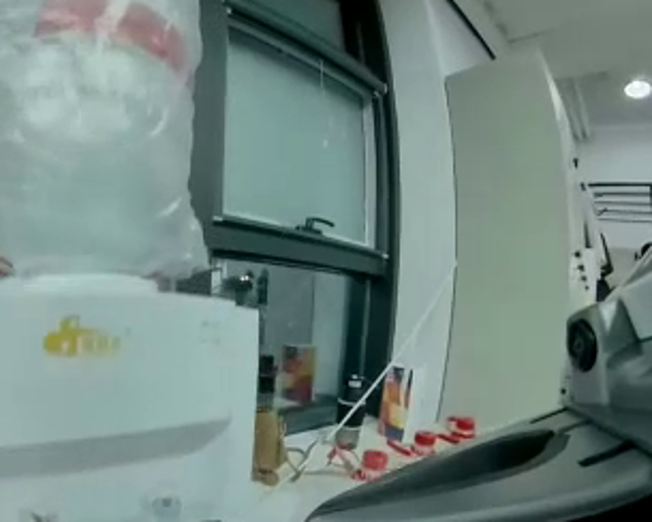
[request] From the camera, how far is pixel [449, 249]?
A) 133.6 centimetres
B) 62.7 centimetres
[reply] A
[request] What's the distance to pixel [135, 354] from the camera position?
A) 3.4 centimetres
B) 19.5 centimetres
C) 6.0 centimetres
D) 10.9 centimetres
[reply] B
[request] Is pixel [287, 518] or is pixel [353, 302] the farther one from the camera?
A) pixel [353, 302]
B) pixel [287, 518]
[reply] A
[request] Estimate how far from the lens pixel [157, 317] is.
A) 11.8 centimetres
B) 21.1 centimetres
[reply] B
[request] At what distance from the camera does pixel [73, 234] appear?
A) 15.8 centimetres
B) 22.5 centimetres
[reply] B
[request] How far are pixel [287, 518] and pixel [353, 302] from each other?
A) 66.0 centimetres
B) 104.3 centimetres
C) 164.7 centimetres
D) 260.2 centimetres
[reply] B
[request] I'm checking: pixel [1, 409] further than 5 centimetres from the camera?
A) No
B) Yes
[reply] B
